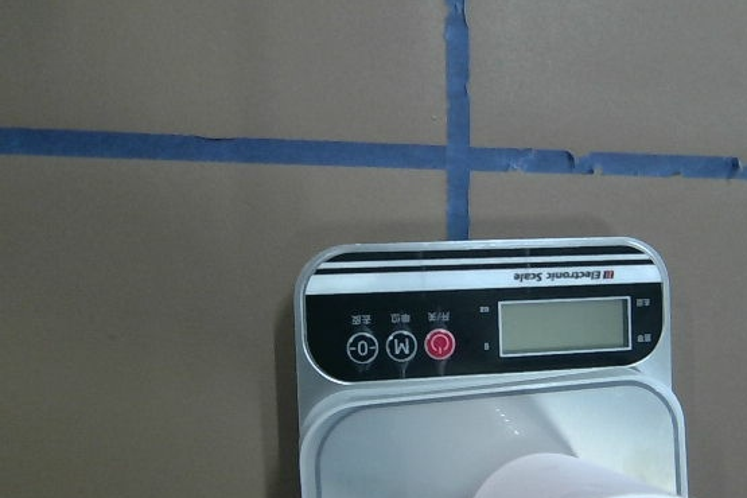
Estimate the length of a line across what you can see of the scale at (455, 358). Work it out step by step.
Real size ≈ 14.4 cm
Edge pixels: (300, 436), (682, 422)
Apparent size = √((682 − 300)² + (436 − 422)²) = 382 px
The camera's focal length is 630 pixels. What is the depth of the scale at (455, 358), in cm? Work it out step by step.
Depth = focal length × real size / apparent size = 630 × 14.4 / 382 = 23.7 cm
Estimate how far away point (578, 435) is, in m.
0.236
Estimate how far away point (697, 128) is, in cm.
27.4
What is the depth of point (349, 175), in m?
0.250
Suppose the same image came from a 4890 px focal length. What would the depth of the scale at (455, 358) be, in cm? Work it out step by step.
Depth = focal length × real size / apparent size = 4890 × 14.4 / 382 = 184.3 cm
